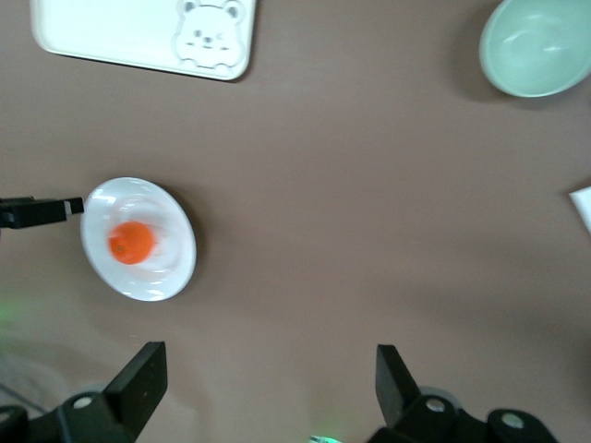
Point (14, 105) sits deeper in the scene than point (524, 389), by 0.105m.
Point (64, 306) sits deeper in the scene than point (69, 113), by 0.117m.
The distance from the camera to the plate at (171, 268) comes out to 0.634m.
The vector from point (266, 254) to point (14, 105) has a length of 0.541m.
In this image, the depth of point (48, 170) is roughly 0.666m.
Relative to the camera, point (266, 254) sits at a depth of 0.596m.
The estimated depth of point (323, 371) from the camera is 0.622m.
